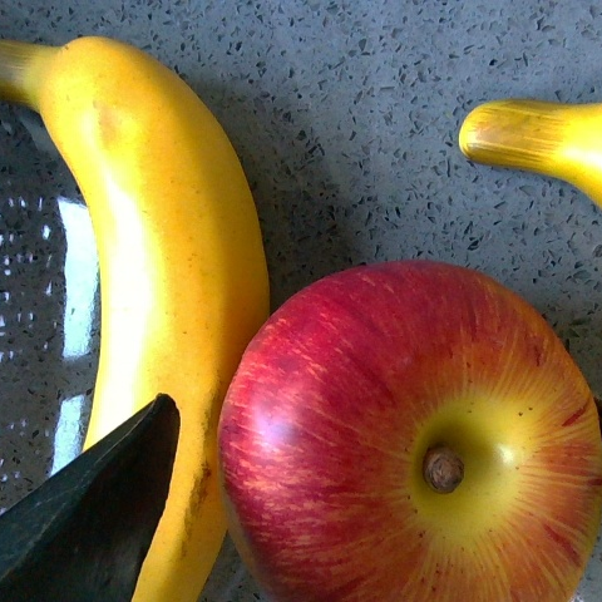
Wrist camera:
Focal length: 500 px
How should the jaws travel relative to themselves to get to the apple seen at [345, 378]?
0.7 centimetres left; 2.3 centimetres up; 1.8 centimetres back

